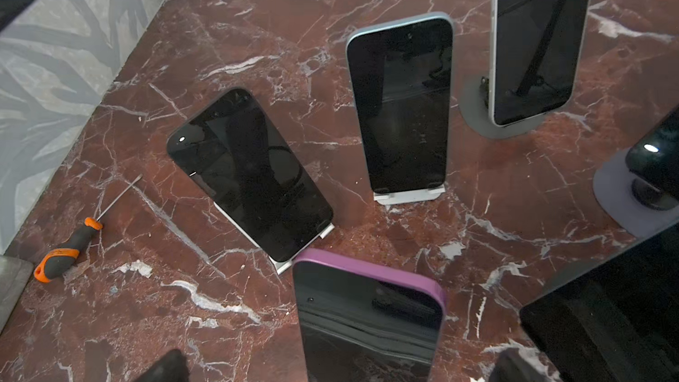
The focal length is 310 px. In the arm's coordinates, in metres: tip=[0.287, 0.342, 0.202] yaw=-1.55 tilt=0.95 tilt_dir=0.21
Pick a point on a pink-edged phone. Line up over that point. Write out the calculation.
Pink-edged phone: at (370, 309)
Going straight down, the gripper lands at: (376, 361)
Offset right in the image ≈ 0.001 m
Offset up in the image ≈ 0.021 m
Image right, in the arm's axes = (cos(yaw), sin(yaw)) = (cos(-1.55), sin(-1.55)) = (0.021, -1.000)
Image up, in the arm's axes = (-sin(yaw), cos(yaw)) = (1.000, 0.021)
Move = offset right × image right + offset up × image up = 0.001 × (0.021, -1.000) + 0.021 × (1.000, 0.021) = (0.021, -0.001) m
New position = tip + move = (0.287, 0.342) + (0.021, -0.001) = (0.308, 0.341) m
Length of the move = √(0.021² + (-0.001)²) = 0.021 m
Already lined up (within 0.02 m)? 0.021 ≥ 0.02, so no
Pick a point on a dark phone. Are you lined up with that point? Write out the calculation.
Dark phone: at (230, 150)
Going straight down, the gripper lands at: (376, 361)
Offset right in the image ≈ -0.101 m
Offset up in the image ≈ 0.131 m
Image right, in the arm's axes = (cos(yaw), sin(yaw)) = (cos(-1.55), sin(-1.55)) = (0.021, -1.000)
Image up, in the arm's axes = (-sin(yaw), cos(yaw)) = (1.000, 0.021)
Move = offset right × image right + offset up × image up = -0.101 × (0.021, -1.000) + 0.131 × (1.000, 0.021) = (0.129, 0.104) m
New position = tip + move = (0.287, 0.342) + (0.129, 0.104) = (0.416, 0.446) m
Length of the move = √(0.129² + 0.104²) = 0.166 m
Lined up (within 0.02 m)? 0.166 ≥ 0.02, so no
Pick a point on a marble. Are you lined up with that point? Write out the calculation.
Marble: at (170, 282)
Going straight down, the gripper lands at: (376, 361)
Offset right in the image ≈ -0.238 m
Offset up in the image ≈ 0.067 m
Image right, in the arm's axes = (cos(yaw), sin(yaw)) = (cos(-1.55), sin(-1.55)) = (0.021, -1.000)
Image up, in the arm's axes = (-sin(yaw), cos(yaw)) = (1.000, 0.021)
Move = offset right × image right + offset up × image up = -0.238 × (0.021, -1.000) + 0.067 × (1.000, 0.021) = (0.062, 0.239) m
New position = tip + move = (0.287, 0.342) + (0.062, 0.239) = (0.349, 0.581) m
Length of the move = √(0.062² + 0.239²) = 0.247 m
Lined up (within 0.02 m)? 0.247 ≥ 0.02, so no
